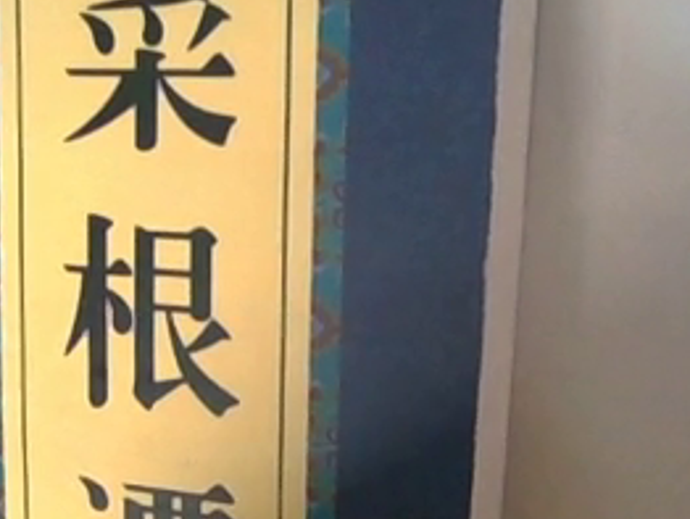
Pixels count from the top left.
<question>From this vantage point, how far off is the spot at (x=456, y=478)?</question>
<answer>Its depth is about 81 mm.</answer>
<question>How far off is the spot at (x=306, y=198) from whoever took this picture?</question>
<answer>Maybe 84 mm.</answer>
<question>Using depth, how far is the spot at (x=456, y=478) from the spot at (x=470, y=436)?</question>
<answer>Somewhere around 4 mm.</answer>
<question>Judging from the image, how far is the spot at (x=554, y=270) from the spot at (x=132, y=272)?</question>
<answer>About 36 mm.</answer>
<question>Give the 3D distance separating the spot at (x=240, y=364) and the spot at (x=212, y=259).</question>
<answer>My estimate is 9 mm.</answer>
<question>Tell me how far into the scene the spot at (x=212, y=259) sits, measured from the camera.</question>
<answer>Somewhere near 88 mm.</answer>
